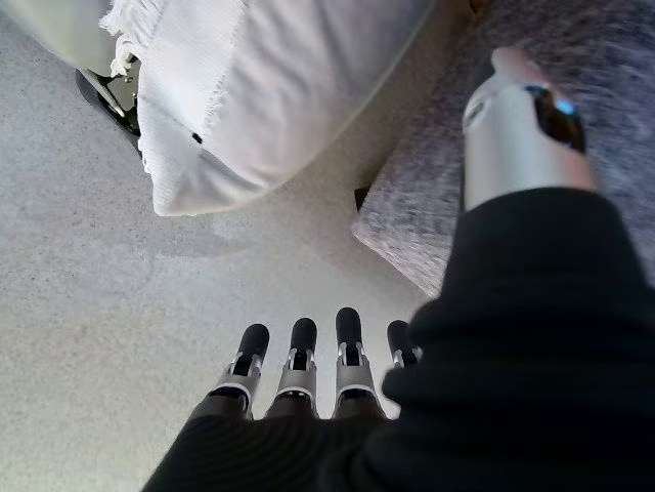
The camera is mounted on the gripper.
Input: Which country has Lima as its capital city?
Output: Peru
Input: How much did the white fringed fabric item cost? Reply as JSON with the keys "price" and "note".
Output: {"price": null, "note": "The photo can't show what it cost."}
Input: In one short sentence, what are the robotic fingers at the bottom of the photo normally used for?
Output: They are used for gripping and holding objects.
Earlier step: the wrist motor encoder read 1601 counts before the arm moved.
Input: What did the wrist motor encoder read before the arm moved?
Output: 1601 counts
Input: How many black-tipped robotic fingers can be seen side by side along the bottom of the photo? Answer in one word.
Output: Four
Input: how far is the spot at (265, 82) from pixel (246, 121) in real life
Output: 2.0 cm
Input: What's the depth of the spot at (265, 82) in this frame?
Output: 14.4 cm
